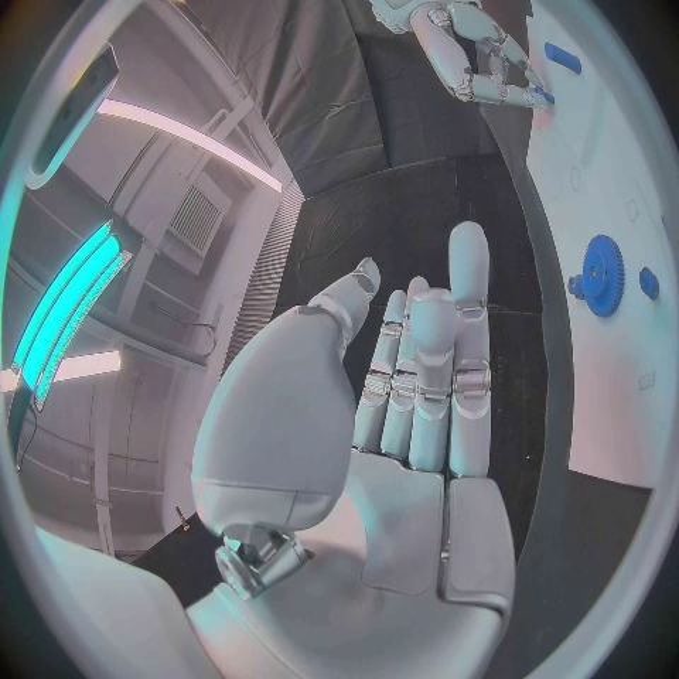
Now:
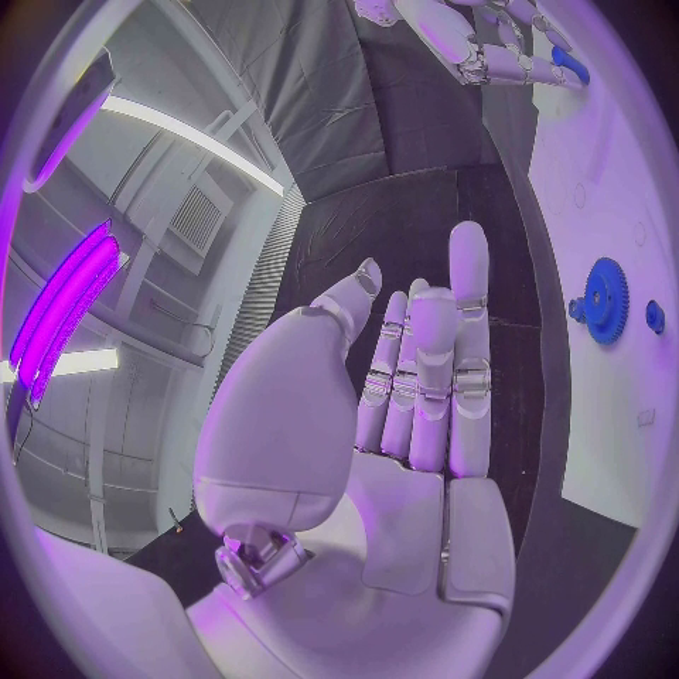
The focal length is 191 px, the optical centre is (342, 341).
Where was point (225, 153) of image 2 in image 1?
[223, 152]
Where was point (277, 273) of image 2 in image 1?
[278, 270]
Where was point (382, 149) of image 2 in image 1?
[381, 142]
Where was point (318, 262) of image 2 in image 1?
[319, 256]
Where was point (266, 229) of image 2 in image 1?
[266, 227]
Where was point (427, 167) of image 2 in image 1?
[426, 159]
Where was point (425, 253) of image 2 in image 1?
[425, 244]
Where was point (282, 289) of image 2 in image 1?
[283, 285]
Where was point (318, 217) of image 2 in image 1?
[318, 212]
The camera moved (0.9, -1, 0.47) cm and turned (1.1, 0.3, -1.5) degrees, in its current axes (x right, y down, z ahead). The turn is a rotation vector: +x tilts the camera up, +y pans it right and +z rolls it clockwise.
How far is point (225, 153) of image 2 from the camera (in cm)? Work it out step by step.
In image 1: (223, 152)
Lens distortion: too large to triangulate
Depth by eye ~ 100.8 cm
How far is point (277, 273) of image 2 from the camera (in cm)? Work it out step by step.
In image 1: (278, 270)
Lens distortion: too large to triangulate
Depth by eye ~ 128.9 cm
